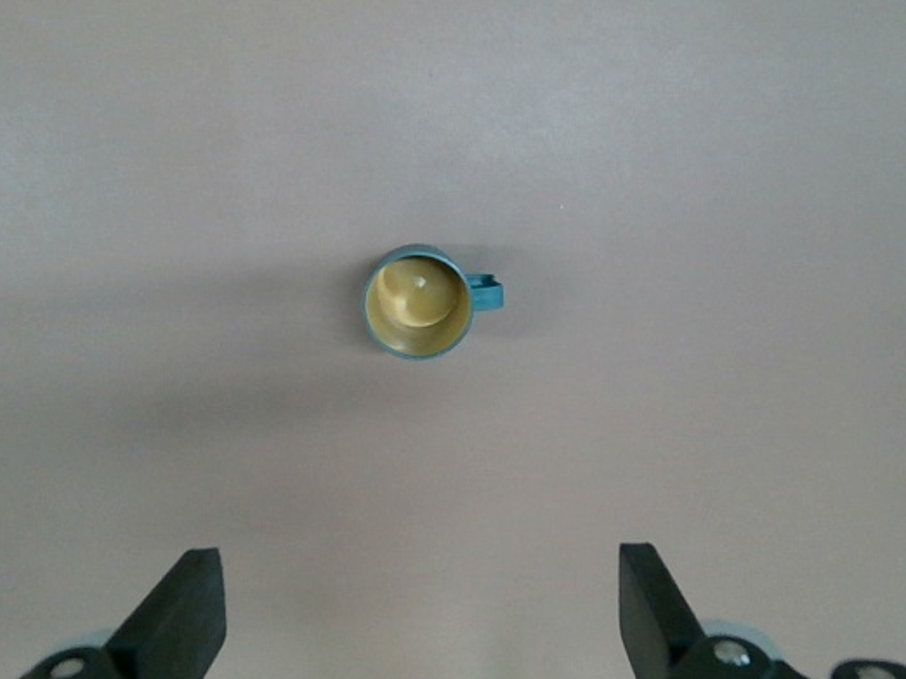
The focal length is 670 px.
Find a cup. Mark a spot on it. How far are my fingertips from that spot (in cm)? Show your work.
Where the fingertips would meet: at (421, 558), depth ≈ 16.4 cm
Cup: at (422, 306), depth ≈ 58.7 cm
Forward = object depth − fingertip depth = 58.7 − 16.4 = 42.3 cm
Right of the fingertips ≈ -2.7 cm
Down from the fingertips ≈ -6.6 cm
Total distance = √(forward² + right² + down²) = √(42.3² + (-2.7)² + (-6.6)²) = 42.9 cm
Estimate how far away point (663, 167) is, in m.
0.58
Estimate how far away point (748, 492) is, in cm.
64.6
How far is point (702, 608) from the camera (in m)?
0.67
